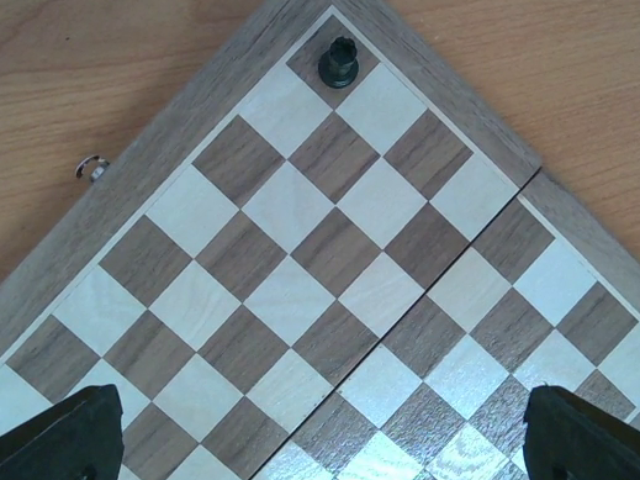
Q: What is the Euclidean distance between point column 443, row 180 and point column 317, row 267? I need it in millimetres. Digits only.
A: 70
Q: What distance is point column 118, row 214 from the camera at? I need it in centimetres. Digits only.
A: 21.4
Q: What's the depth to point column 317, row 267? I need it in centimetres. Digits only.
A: 22.0
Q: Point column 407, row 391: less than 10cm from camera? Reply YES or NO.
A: NO.
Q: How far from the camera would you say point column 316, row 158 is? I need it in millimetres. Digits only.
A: 218
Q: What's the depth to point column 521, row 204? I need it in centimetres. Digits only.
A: 22.4
